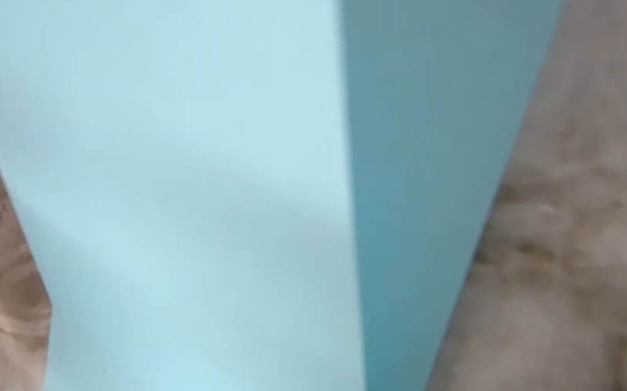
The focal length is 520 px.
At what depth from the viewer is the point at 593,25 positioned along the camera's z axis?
2.52 inches

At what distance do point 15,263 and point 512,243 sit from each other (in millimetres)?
141

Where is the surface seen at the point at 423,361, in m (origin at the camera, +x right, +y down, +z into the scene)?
(0.016, 0.023, 0.078)

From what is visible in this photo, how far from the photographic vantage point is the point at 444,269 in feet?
0.248

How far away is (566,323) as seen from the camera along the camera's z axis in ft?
0.224

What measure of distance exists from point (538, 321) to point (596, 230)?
13mm

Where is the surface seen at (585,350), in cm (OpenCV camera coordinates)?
(3.3, 1.8, 6.7)

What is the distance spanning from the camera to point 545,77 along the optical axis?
0.067 meters

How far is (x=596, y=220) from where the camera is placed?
0.216 feet

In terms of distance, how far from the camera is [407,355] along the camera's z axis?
0.080m

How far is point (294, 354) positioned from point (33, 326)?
0.098 meters

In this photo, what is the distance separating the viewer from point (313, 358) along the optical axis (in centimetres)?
8.9

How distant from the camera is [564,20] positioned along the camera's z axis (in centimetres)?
6.6

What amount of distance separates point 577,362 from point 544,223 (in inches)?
0.66

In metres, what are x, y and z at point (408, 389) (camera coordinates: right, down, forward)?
(0.014, 0.028, 0.080)

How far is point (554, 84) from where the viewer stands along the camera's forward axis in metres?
0.067
